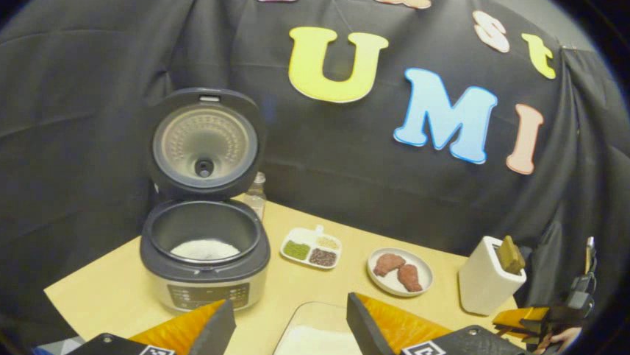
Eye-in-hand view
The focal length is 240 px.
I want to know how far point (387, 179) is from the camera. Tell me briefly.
Roughly 33.0 inches.
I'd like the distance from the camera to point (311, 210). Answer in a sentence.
It's about 36.5 inches away.
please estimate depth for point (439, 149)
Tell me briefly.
Estimated at 30.3 inches.
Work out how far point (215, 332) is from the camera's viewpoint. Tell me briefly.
Approximately 3.6 inches.
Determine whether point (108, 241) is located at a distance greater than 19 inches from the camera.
Yes
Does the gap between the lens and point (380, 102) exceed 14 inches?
Yes
